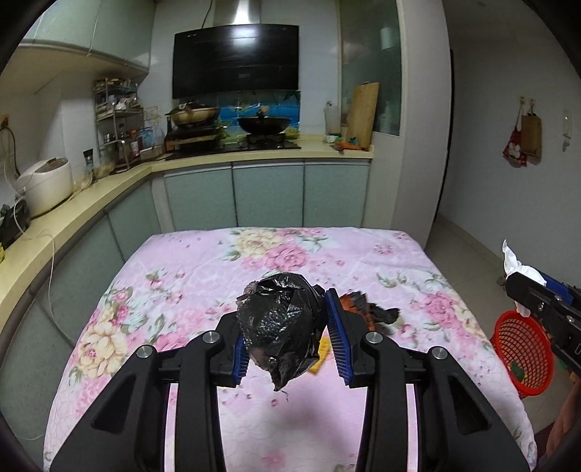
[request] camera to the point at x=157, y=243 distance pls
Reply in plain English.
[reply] Relative to the camera, the point at x=157, y=243 sits at a depth of 43.9 centimetres.
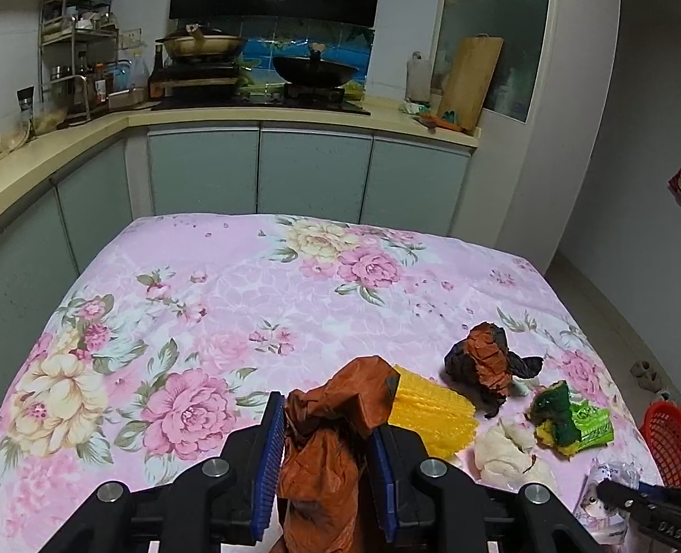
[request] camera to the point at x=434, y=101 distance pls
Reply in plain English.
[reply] Relative to the camera, the point at x=434, y=101 sits at a depth of 139.8 centimetres.
